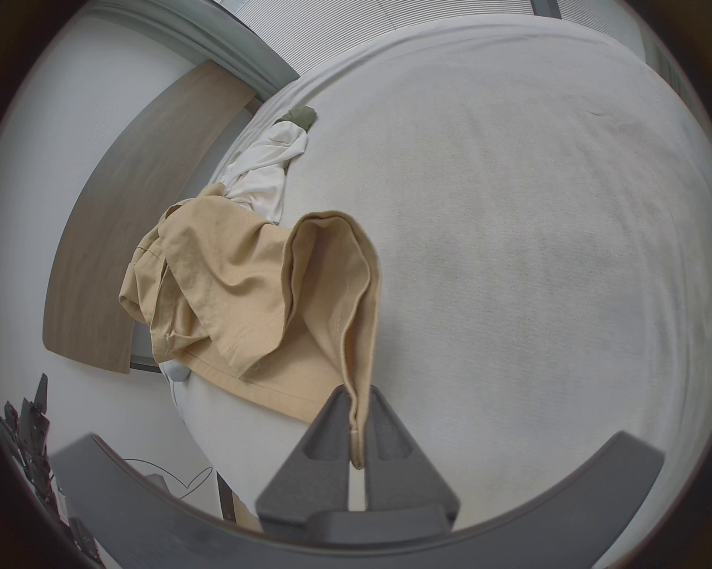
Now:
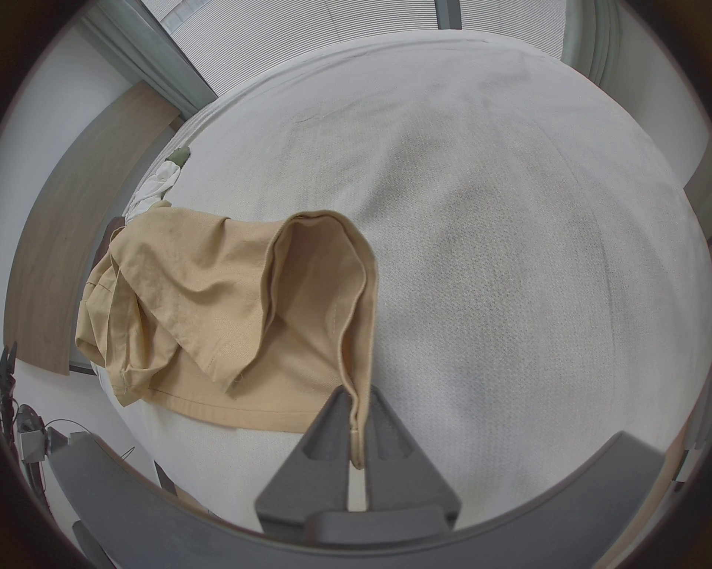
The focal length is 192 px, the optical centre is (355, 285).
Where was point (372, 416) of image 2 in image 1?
on the gripper
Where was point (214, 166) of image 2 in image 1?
[425, 124]
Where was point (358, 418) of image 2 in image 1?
on the gripper
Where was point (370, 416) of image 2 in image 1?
on the gripper
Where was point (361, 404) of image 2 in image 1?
on the gripper
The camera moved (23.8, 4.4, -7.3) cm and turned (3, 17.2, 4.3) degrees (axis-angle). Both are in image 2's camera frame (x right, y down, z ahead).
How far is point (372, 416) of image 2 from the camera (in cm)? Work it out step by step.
Same point in image 1: it moves with the camera, so can't triangulate
Depth ≈ 6.5 cm
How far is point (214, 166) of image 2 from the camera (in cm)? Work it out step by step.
Same point in image 1: (425, 124)
Lens distortion: too large to triangulate
Depth ≈ 23.8 cm
